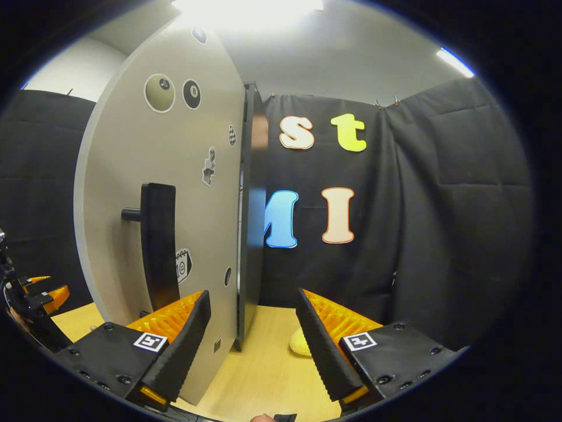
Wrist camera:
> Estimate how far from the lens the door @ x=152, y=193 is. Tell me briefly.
In this image, the depth of the door @ x=152, y=193 is roughly 11.1 centimeters.
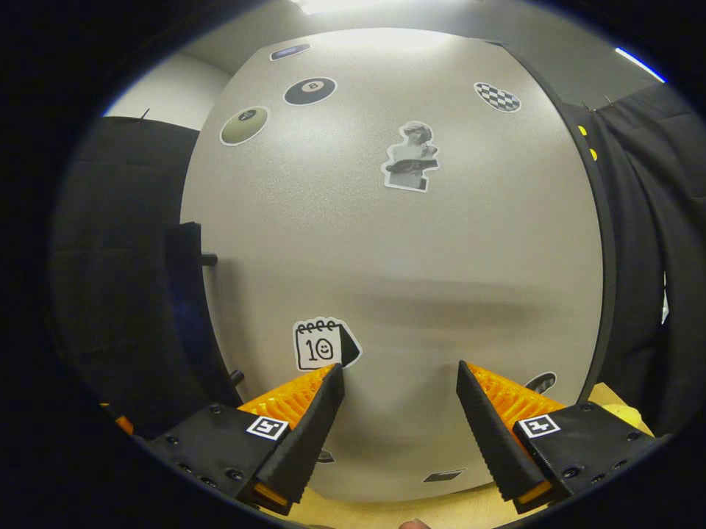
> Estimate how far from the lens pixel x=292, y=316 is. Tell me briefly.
In this image, the depth of pixel x=292, y=316 is roughly 15.0 centimeters.
